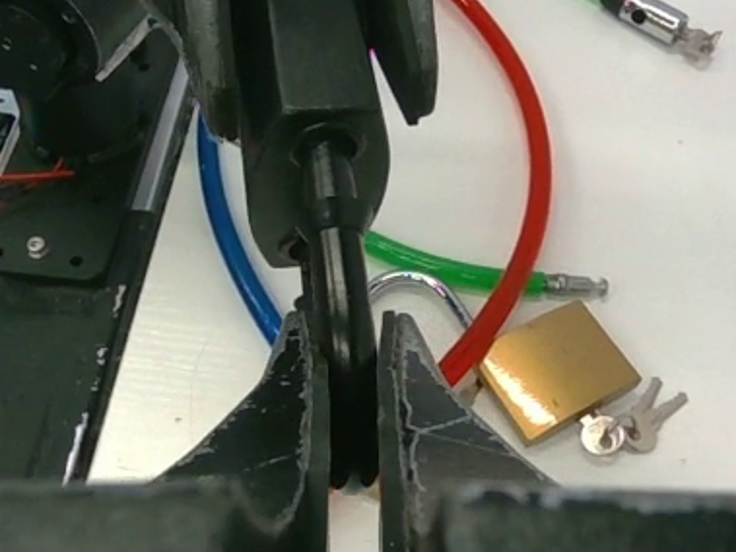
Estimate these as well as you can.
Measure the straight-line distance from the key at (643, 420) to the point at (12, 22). 33.6 cm
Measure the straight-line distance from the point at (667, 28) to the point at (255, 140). 46.6 cm
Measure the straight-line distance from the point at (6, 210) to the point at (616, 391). 31.8 cm
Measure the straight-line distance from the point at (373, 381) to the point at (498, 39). 45.3 cm
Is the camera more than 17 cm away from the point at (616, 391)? yes
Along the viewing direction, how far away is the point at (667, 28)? 53.5 cm
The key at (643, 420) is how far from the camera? 40.0 cm
